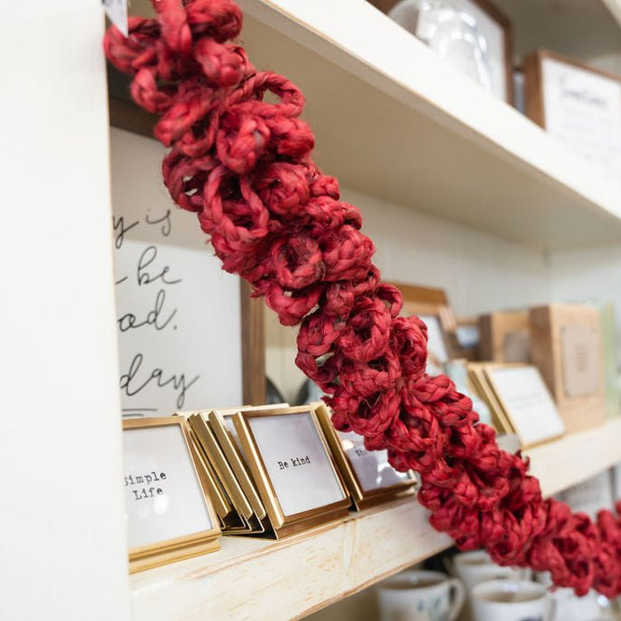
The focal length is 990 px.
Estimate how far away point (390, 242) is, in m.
1.088
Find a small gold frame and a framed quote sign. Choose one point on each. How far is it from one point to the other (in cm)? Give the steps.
Small gold frame: at (190, 539), depth ≈ 61.0 cm
Framed quote sign: at (174, 298), depth ≈ 78.0 cm
Offset in the image plane ≈ 15.7 cm
Depth offset = 78.0 − 61.0 = 17.0 cm
Straight-line distance = √(offset in the image plane² + depth offset²) = √(15.7² + 17.0²) = 23.1 cm
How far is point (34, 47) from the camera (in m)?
0.540
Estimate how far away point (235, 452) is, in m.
0.661
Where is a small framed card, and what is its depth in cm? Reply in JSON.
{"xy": [166, 494], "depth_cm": 62.0}
